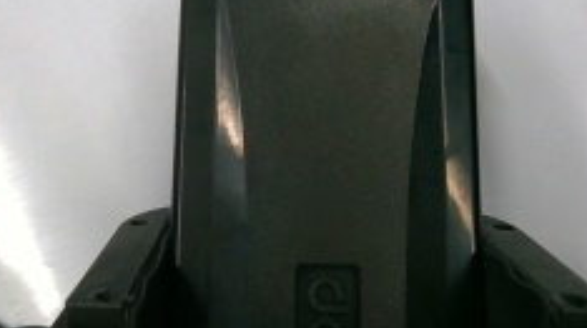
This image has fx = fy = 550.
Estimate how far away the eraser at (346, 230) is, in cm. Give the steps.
True size ≈ 4.2 cm
Opposite edges: (174, 230), (480, 230)
Apparent size = 480 - 174 = 306 px
Distance from the camera = focal length × true size / apparent size = 550 × 4.2 / 306 = 7.5 cm
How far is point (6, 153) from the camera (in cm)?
11.6
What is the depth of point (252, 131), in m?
0.077
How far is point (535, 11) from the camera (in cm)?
12.2
